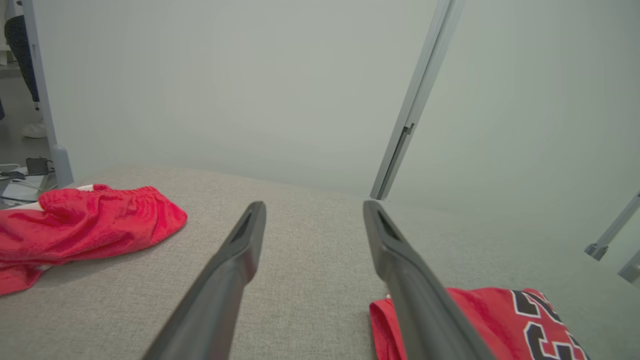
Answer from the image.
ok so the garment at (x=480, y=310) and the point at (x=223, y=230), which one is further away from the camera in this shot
point at (x=223, y=230)
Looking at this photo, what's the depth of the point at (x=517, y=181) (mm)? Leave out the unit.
838
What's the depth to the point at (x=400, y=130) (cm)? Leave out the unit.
74.4
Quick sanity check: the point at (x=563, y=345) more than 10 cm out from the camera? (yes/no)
yes
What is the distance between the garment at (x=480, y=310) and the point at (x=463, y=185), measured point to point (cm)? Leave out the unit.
71.3
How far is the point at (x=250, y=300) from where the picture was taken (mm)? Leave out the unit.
231
